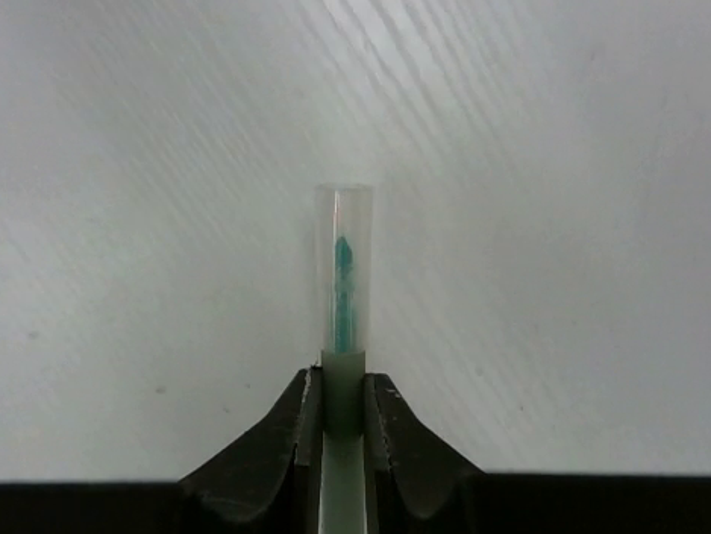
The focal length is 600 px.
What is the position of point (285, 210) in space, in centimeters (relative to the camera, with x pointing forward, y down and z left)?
(17.0, -1.6, 2.0)

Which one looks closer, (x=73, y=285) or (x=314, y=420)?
(x=314, y=420)

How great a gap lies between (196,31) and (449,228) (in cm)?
8.8

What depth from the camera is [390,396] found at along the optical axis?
0.396 ft

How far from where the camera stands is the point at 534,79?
0.17 meters

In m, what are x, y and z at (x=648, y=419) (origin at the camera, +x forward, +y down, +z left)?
(0.181, 0.047, -0.090)

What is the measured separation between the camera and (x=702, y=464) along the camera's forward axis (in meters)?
0.18

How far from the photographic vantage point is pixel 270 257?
17.1 cm

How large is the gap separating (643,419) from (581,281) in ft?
0.16

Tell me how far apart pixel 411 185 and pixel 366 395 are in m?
0.07

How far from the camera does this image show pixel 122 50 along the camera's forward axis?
0.536 feet

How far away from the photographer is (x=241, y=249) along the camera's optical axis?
17.0 cm

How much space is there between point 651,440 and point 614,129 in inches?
3.72

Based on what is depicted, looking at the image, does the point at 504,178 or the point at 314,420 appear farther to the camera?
the point at 504,178

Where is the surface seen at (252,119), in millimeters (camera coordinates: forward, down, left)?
(167, -41, 29)

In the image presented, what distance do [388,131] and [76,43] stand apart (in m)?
0.09

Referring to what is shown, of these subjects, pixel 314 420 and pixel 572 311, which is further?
pixel 572 311

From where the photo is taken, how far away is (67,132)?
165 mm

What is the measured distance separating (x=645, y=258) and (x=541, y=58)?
0.07 meters

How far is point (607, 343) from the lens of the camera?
0.18m

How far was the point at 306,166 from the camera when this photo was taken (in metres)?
0.17
